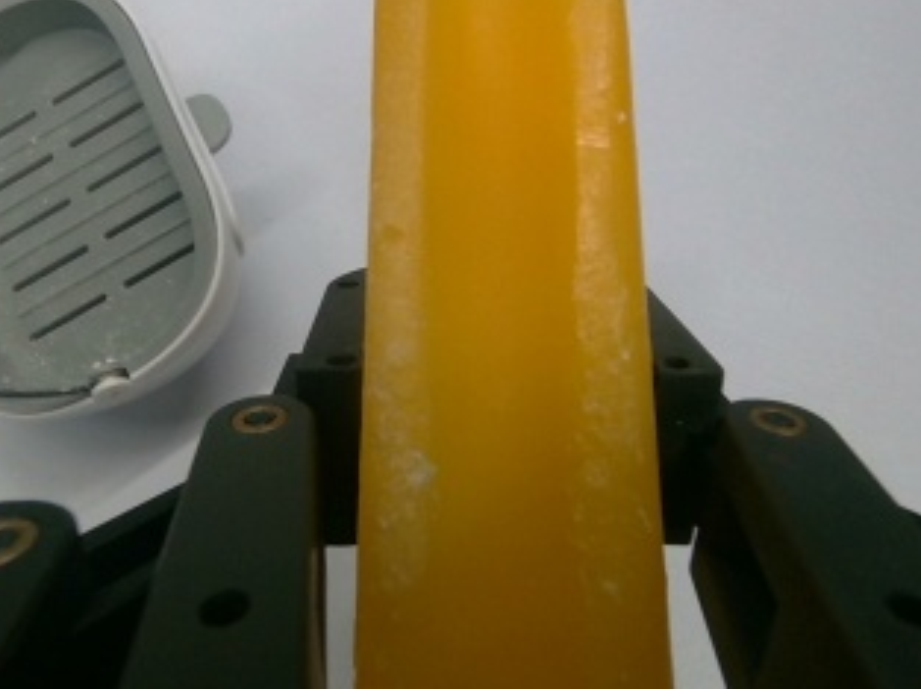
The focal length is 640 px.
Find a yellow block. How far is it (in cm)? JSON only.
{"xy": [513, 581], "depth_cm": 6.8}
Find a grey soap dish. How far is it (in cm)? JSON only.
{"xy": [39, 228], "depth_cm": 18.3}
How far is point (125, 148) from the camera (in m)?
0.18
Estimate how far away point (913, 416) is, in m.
0.23
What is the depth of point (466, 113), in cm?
7.9
